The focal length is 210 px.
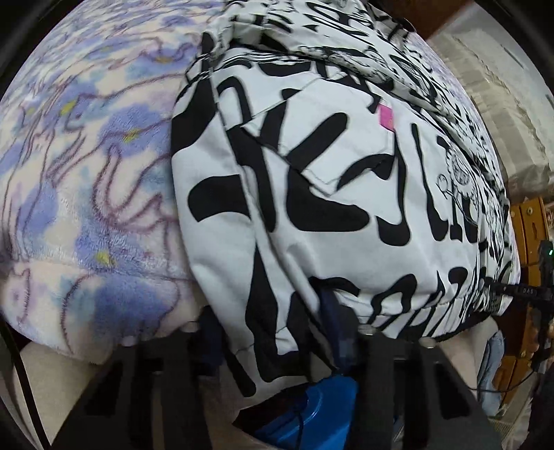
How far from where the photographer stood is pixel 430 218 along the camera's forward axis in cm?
13.3

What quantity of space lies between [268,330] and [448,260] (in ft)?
0.53

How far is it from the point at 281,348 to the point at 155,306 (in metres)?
0.07

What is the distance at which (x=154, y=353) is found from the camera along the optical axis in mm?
60

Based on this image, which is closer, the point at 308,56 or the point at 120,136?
the point at 120,136

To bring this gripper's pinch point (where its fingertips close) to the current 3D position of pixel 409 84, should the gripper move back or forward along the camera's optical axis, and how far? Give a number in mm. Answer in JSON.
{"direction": "forward", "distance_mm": 45}

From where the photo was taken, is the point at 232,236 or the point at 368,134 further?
the point at 368,134

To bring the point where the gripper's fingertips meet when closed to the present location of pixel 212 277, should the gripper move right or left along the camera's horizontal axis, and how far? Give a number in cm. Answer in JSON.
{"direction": "left", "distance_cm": 2.8}

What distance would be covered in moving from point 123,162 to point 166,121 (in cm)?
3.6

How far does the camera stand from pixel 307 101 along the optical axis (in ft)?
0.41

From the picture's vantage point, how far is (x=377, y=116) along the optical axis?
0.14m

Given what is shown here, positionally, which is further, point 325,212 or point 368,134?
point 368,134

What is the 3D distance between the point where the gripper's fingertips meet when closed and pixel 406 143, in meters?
0.15

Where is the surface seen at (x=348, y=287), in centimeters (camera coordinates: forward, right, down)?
(10.9, 3.9, 2.8)

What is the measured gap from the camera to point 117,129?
0.296ft

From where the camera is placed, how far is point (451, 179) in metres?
0.15

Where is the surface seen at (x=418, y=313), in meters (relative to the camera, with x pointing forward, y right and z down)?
(0.131, 0.110, 0.061)

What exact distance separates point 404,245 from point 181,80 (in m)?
0.19

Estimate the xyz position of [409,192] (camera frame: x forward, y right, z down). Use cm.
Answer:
(13.2, 9.7, -3.1)

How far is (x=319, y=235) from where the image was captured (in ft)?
0.33

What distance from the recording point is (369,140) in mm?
130

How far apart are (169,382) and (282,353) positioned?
0.06 m

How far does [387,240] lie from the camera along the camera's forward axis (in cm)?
11.2

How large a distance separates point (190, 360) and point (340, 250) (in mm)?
84

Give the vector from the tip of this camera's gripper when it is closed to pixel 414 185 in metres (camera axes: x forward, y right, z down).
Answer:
(0.004, 0.105, -0.073)
